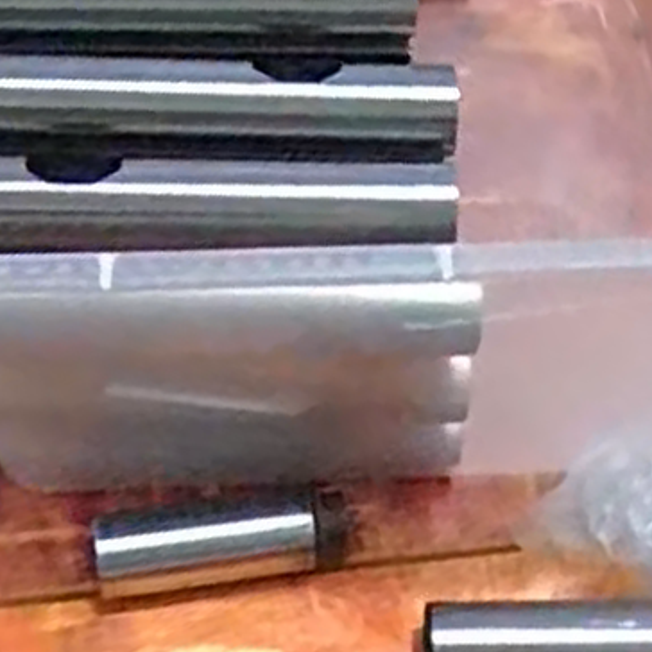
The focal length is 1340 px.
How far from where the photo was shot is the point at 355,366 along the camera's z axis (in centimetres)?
37.8

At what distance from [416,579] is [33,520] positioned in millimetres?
121

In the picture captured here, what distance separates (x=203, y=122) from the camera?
353 mm

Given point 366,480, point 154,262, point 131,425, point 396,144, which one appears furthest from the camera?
point 366,480

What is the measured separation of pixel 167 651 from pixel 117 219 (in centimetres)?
13.9

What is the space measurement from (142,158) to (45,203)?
2.6 centimetres

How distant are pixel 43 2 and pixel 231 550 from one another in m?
0.167

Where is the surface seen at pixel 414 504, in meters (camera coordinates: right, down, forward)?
(0.029, 0.057, 0.433)

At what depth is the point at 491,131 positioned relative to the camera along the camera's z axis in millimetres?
524

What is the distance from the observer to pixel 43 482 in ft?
1.385

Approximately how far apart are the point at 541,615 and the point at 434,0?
0.930 feet

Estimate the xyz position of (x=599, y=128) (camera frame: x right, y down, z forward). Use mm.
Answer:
(111, -81, 536)

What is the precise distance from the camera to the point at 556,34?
558 millimetres

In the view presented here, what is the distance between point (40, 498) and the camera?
429 mm

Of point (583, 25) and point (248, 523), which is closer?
point (248, 523)

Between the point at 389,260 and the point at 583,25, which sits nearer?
the point at 389,260

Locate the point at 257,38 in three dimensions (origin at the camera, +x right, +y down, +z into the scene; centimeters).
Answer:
(-1.9, -7.9, 36.4)

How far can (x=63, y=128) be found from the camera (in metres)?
0.347

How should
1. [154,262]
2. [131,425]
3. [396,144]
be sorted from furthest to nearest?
1. [131,425]
2. [396,144]
3. [154,262]

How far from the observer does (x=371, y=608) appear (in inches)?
16.23

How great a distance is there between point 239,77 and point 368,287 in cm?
7.0

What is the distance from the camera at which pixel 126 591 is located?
1.329 ft
